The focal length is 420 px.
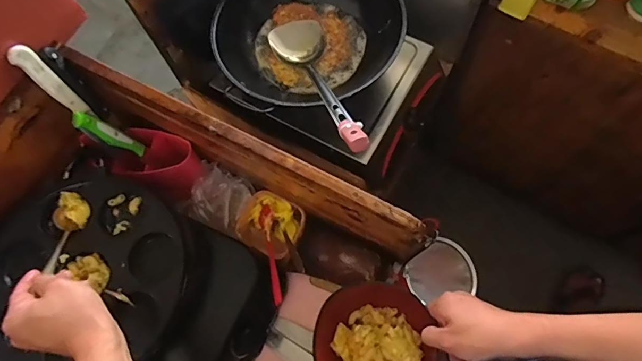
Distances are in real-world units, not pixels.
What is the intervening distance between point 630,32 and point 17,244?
107.8cm

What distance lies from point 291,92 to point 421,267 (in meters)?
0.36

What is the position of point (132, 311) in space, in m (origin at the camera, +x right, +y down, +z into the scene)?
(-0.246, 0.172, 0.562)

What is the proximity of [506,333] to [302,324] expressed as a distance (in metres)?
0.36

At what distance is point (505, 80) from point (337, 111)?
0.63m

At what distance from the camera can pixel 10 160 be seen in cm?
58.1

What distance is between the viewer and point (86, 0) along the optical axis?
6.173 feet

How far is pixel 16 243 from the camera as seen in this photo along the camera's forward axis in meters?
0.59

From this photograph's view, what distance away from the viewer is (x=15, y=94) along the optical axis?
1.858 feet

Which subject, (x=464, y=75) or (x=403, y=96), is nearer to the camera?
(x=403, y=96)

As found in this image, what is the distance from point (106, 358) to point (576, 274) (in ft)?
4.72

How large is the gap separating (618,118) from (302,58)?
70.3cm

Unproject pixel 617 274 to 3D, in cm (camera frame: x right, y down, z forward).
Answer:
(95.9, 30.5, 131.9)

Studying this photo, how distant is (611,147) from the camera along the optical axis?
0.96 m

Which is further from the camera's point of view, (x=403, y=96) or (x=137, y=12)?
(x=403, y=96)

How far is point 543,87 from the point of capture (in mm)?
964

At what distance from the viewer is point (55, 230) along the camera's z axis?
0.61 metres

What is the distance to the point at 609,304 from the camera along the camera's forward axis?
135.0 centimetres

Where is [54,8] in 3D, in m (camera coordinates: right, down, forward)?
(-0.356, -0.230, 0.574)

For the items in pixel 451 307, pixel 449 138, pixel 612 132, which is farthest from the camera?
pixel 449 138

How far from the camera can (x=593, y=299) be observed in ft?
4.46

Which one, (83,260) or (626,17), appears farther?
(626,17)

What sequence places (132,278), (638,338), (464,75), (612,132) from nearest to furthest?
(638,338)
(132,278)
(612,132)
(464,75)
